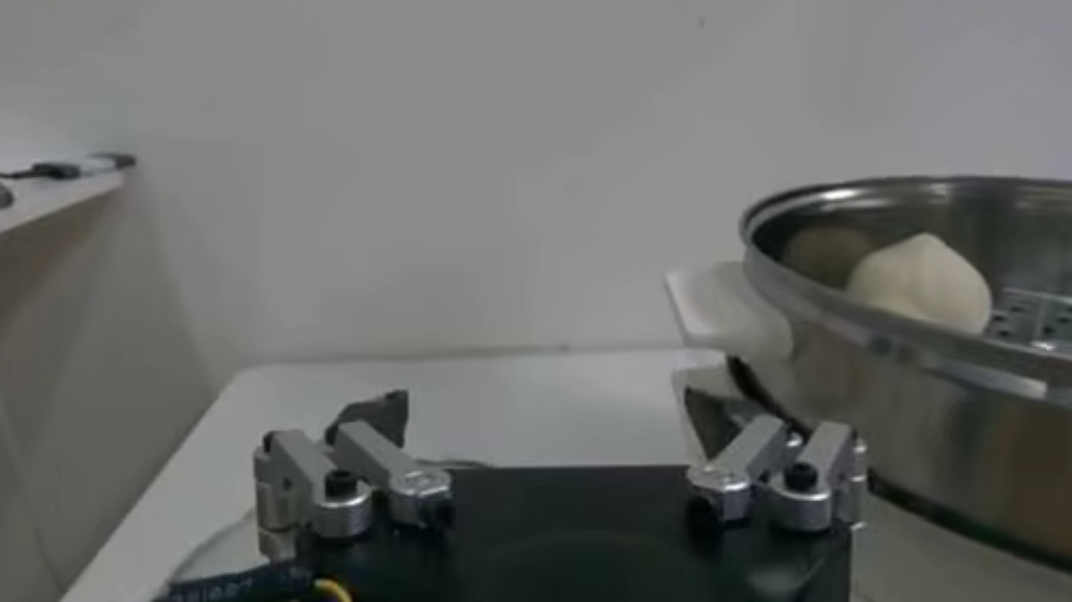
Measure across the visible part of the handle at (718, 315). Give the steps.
Real size ≈ 4.1 cm
Opposite edges: (679, 323), (770, 307)
Apparent size = √((770 - 679)² + (323 - 307)²) = 92 px
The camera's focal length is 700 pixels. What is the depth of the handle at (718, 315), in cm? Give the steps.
Distance = focal length × real size / apparent size = 700 × 4.1 / 92 = 31.2 cm
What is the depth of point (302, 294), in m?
0.70
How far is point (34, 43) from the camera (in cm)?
62.7
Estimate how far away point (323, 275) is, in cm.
69.6
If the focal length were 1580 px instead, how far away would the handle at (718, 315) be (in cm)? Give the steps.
Distance = focal length × real size / apparent size = 1580 × 4.1 / 92 = 70.4 cm
